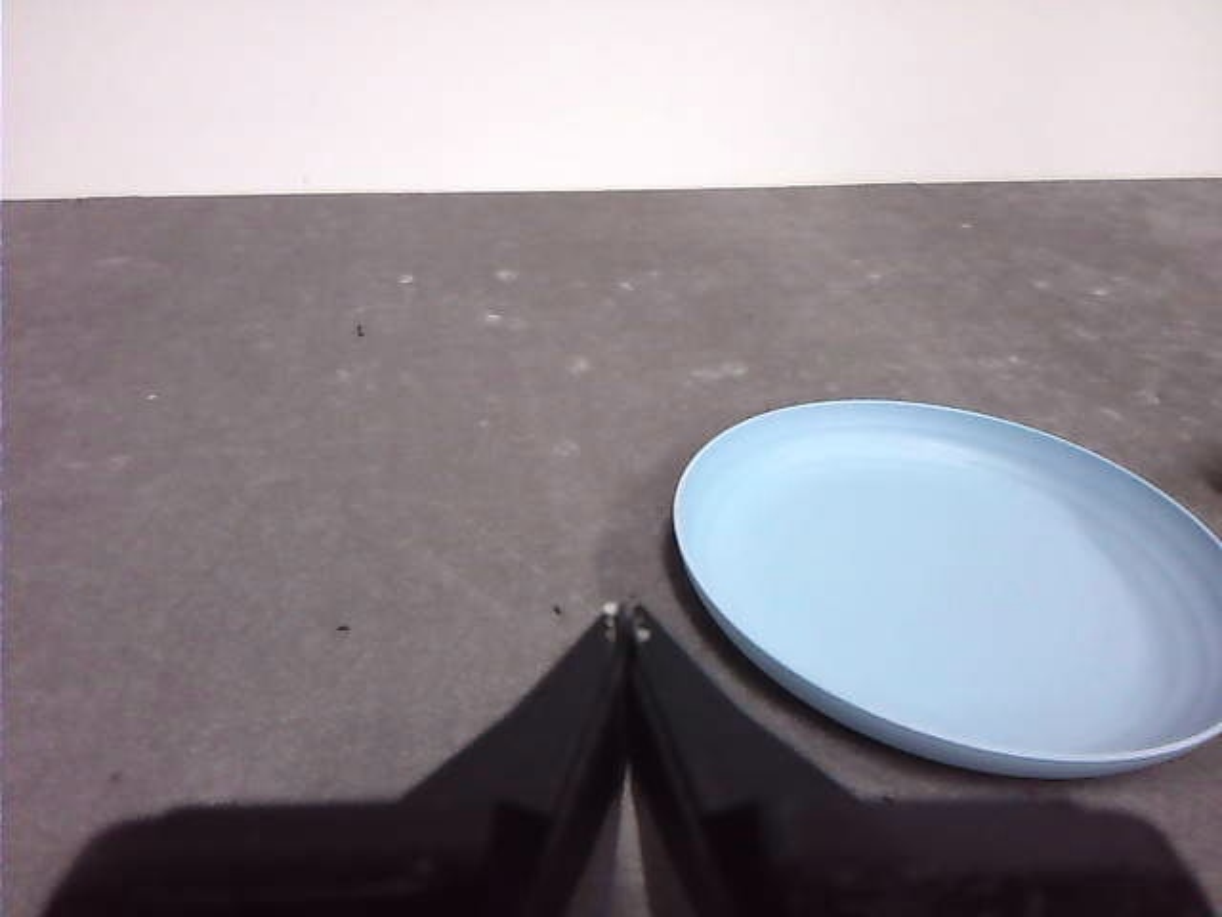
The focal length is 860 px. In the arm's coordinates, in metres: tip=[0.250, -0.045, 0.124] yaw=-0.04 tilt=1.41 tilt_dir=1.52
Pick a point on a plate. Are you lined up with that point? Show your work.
Plate: pixel (965, 575)
Spot straight below the gripper: below the image
Offset right in the image ≈ 0.135 m
Offset up in the image ≈ 0.165 m
Image right, in the arm's axes = (cos(yaw), sin(yaw)) = (cos(-0.04), sin(-0.04)) = (0.999, -0.040)
Image up, in the arm's axes = (-sin(yaw), cos(yaw)) = (0.040, 0.999)
Move = offset right * image right + offset up * image up = 0.135 * (0.999, -0.040) + 0.165 * (0.040, 0.999) = (0.141, 0.159) m
Goal = tip + move = (0.250, -0.045) + (0.141, 0.159) = (0.391, 0.114) m
Length of the move = sqrt(0.141^2 + 0.159^2) = 0.213 m
Lined up (within 0.02 m)? 0.213 >= 0.02, so no
